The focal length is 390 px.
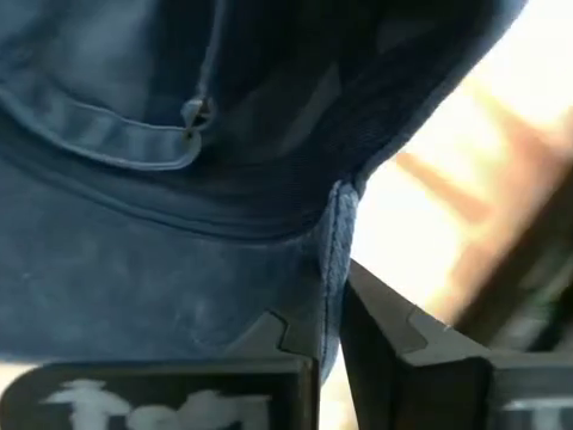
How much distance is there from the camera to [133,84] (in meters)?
0.149

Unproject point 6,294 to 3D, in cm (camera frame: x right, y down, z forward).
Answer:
(-11.8, 3.3, 16.6)

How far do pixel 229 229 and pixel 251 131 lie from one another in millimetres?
42

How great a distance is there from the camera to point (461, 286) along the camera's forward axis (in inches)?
8.00

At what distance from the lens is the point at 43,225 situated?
0.161 m

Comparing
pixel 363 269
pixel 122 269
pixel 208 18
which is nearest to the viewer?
pixel 363 269

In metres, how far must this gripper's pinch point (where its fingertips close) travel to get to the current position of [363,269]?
0.014

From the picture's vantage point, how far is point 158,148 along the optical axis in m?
0.158

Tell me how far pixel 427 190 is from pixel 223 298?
0.353ft

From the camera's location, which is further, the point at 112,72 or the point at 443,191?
the point at 443,191

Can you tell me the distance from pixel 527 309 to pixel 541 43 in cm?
13.2

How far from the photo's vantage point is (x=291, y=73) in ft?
0.483

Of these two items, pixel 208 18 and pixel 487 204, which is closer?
pixel 208 18

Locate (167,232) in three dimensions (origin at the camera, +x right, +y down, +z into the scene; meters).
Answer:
(-0.051, 0.007, 0.168)

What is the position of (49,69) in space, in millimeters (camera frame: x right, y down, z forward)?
(-86, -53, 142)

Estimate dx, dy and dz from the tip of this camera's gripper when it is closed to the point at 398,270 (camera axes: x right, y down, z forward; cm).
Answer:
(4.3, 0.9, 8.7)

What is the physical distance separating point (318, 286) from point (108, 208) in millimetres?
115

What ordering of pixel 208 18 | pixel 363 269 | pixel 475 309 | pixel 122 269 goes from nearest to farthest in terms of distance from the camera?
pixel 363 269
pixel 208 18
pixel 122 269
pixel 475 309

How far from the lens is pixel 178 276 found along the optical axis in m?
0.173

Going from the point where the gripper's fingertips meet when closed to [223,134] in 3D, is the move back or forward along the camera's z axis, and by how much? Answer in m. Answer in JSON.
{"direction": "forward", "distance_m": 0.051}

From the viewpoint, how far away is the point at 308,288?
83mm

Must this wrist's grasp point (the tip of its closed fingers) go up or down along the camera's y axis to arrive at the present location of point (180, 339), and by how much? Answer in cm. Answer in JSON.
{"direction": "down", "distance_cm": 3.8}

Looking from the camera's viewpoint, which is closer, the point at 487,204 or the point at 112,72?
the point at 112,72

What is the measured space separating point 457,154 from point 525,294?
8.6cm

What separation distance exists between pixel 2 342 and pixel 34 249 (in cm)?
4.6

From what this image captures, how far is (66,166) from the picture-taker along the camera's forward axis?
0.510ft

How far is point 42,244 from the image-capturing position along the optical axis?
16.3 centimetres
